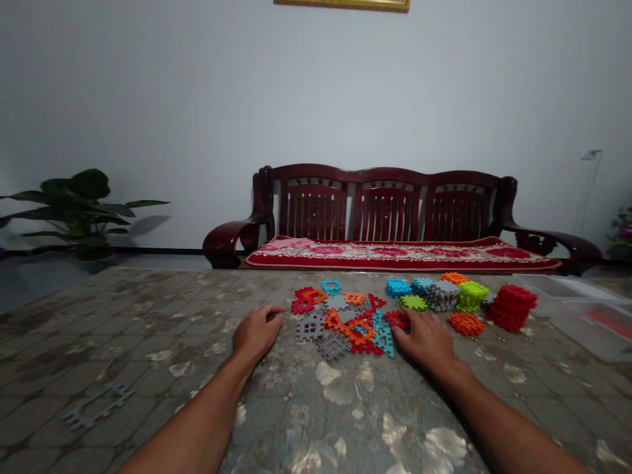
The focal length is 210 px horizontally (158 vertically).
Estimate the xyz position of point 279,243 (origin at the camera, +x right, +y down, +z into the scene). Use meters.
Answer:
(-0.214, 0.049, 1.317)

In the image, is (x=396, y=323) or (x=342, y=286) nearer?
(x=396, y=323)

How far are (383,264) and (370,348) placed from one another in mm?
620

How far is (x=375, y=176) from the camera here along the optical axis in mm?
1348

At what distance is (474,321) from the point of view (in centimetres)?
40.1

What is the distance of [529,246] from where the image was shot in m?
1.120

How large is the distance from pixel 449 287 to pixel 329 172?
3.861 ft

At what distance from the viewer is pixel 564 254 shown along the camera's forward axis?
88.1 centimetres

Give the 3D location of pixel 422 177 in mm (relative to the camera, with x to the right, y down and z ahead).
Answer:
(708, -529, 1291)

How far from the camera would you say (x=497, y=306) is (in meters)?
0.417

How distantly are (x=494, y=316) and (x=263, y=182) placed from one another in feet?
4.499

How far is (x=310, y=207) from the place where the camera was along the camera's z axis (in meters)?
1.411

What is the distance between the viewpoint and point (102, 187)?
4.886ft

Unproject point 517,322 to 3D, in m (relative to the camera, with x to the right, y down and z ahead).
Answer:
(0.428, 0.242, 0.387)

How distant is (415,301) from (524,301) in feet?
0.699

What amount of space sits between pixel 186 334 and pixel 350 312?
328mm

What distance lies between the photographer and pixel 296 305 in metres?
0.505

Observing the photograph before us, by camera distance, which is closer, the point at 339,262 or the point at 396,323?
the point at 396,323

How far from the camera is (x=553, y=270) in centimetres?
89.2

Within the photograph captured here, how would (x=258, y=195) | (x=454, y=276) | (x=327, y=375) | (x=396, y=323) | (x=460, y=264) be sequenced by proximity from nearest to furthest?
1. (x=327, y=375)
2. (x=396, y=323)
3. (x=454, y=276)
4. (x=460, y=264)
5. (x=258, y=195)

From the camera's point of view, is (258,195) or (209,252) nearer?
(209,252)

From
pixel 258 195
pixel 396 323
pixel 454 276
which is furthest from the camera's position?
pixel 258 195

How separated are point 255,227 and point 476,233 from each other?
1.506 metres
